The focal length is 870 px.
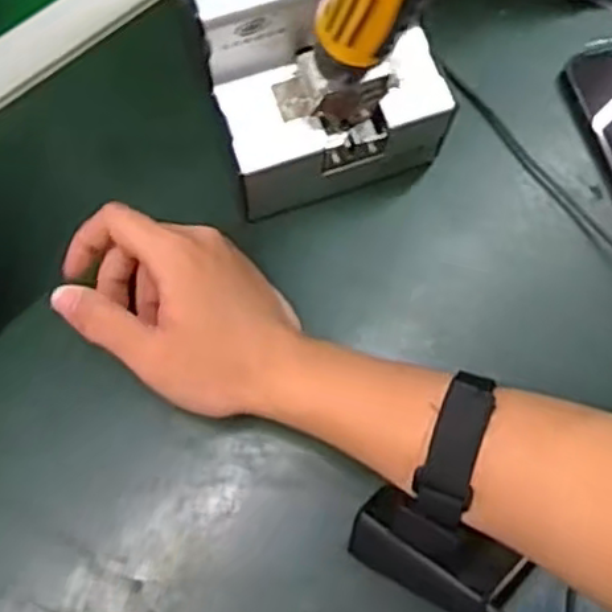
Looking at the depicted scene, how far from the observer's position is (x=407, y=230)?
1.759ft

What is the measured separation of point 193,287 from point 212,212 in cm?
10.8

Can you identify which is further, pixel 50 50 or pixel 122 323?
pixel 50 50

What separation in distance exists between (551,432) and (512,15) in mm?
291

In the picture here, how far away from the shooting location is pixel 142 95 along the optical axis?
539mm

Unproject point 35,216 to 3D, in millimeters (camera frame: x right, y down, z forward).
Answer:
(-161, -56, 515)

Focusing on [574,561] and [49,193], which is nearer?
[574,561]

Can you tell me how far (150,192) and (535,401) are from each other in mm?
256

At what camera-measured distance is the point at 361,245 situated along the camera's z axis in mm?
537

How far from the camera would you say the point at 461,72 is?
1.757ft

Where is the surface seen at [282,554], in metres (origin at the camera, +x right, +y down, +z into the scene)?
(-0.012, 0.124, 0.490)

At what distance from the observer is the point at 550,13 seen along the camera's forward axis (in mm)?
557

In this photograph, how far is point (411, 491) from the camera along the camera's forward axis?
1.391 feet

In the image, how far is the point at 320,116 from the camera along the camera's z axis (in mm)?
451

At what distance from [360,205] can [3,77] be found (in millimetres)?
243

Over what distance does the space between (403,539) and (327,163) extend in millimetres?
189

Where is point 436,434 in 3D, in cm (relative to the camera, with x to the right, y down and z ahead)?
(6.0, 5.5, 41.9)

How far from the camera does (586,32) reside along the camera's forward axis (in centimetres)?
55.3

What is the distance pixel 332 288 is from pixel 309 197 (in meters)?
0.058

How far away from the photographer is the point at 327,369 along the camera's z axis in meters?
0.439
